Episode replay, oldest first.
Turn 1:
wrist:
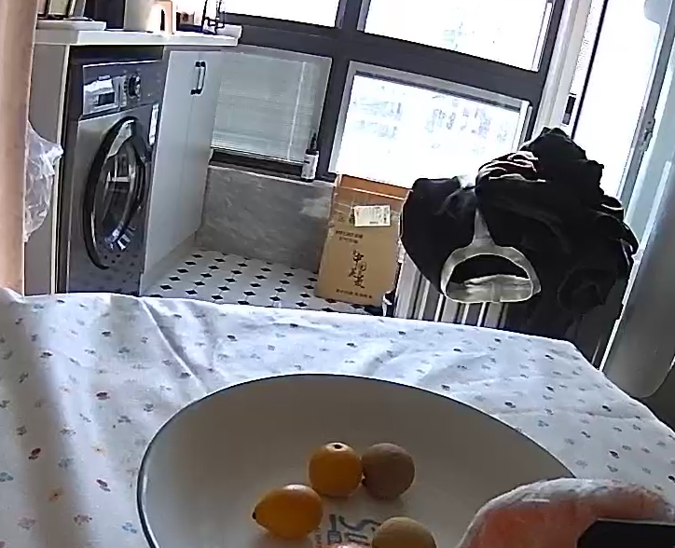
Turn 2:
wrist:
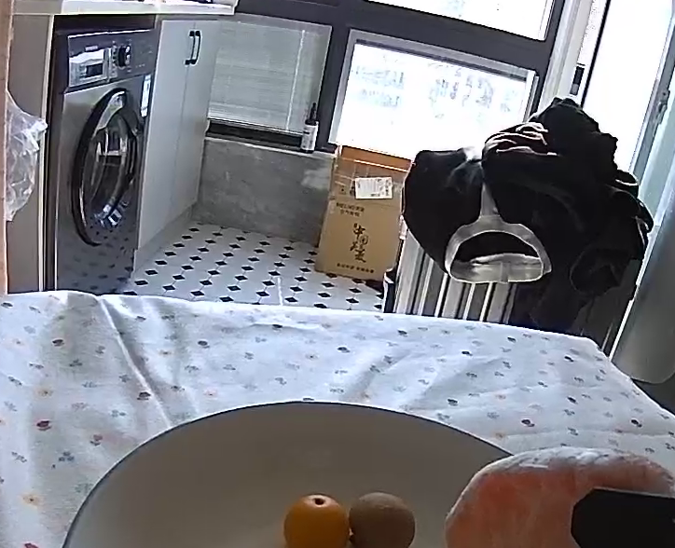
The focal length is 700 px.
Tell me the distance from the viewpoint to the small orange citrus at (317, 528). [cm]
roughly 25 cm

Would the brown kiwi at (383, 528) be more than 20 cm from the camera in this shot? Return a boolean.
true

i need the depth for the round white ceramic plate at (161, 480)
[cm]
roughly 24 cm

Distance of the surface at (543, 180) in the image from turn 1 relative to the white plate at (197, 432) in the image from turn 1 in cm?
roughly 107 cm

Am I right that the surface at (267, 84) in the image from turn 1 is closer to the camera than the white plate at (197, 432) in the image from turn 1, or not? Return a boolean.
false

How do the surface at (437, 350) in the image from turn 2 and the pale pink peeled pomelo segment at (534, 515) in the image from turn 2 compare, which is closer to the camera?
the pale pink peeled pomelo segment at (534, 515) in the image from turn 2

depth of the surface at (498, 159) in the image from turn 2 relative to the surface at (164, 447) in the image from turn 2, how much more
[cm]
roughly 94 cm

